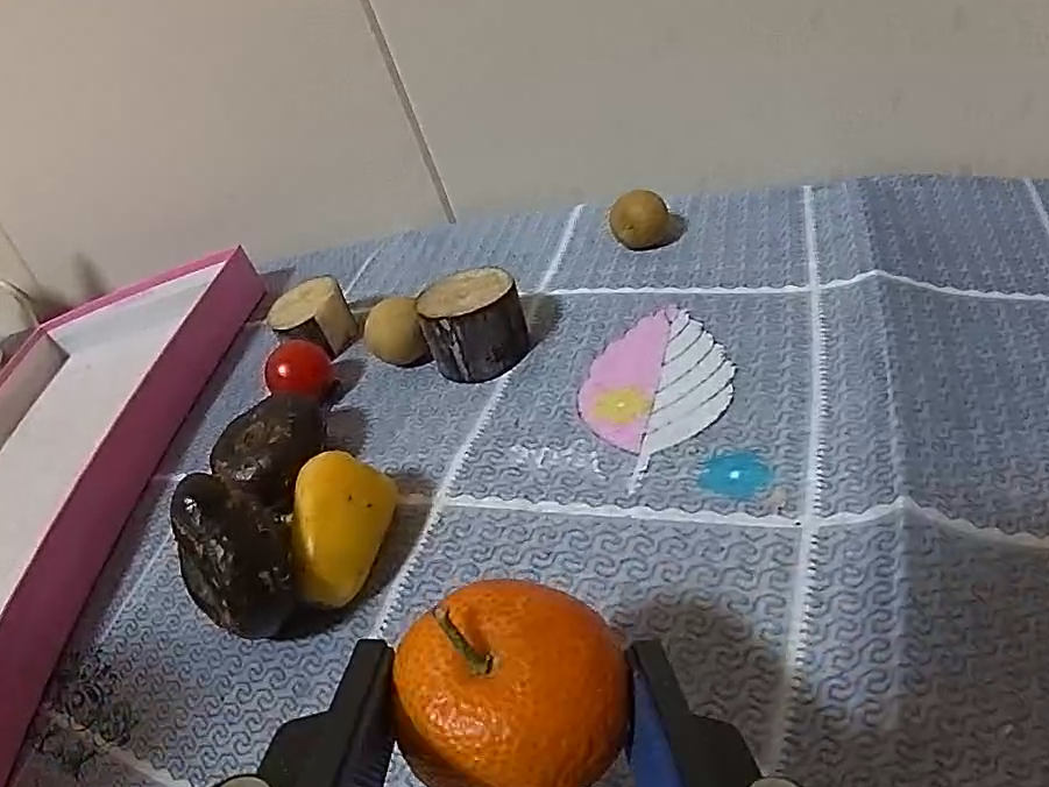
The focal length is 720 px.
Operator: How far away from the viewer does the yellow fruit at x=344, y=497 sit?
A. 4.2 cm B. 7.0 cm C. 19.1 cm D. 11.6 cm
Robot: C. 19.1 cm
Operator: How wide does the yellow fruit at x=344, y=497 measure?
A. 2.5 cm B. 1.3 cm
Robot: A. 2.5 cm
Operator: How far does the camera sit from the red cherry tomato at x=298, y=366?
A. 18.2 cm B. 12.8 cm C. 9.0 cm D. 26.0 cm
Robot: D. 26.0 cm
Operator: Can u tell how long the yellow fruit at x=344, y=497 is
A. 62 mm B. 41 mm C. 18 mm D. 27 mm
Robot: B. 41 mm
